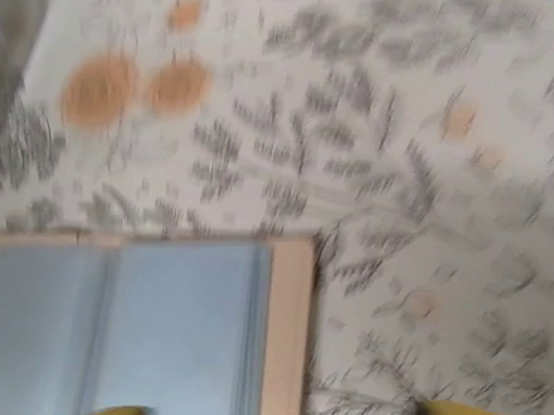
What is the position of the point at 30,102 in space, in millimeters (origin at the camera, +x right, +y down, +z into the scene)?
(-119, -51, 281)

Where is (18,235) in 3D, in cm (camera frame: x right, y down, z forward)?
(-11.3, 1.2, 25.4)

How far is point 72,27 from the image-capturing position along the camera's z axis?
289mm

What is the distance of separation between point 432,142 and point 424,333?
0.067 meters

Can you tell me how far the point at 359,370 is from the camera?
0.190 metres

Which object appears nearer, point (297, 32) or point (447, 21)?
point (447, 21)

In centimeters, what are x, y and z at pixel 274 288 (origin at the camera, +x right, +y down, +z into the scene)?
(-0.1, 2.9, 20.9)

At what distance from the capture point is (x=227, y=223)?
0.224 metres

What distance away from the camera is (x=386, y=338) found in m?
0.191

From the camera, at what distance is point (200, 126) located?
0.243 metres

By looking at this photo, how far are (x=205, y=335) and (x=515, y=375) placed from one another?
10.4 centimetres

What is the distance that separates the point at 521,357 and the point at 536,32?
0.377 ft

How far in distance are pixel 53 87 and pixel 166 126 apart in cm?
7.1

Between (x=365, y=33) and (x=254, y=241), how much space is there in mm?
93

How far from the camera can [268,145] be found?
0.230 metres

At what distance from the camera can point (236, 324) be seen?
0.209 meters

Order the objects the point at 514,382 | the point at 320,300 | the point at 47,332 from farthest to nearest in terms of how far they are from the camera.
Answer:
the point at 47,332
the point at 320,300
the point at 514,382

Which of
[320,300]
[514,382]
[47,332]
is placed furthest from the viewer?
[47,332]

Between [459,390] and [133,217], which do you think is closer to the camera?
[459,390]

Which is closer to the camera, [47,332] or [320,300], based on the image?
[320,300]

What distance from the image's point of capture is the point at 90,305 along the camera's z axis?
0.754 ft

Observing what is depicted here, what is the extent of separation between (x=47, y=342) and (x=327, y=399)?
4.48 inches

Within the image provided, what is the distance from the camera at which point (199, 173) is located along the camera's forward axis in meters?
0.236
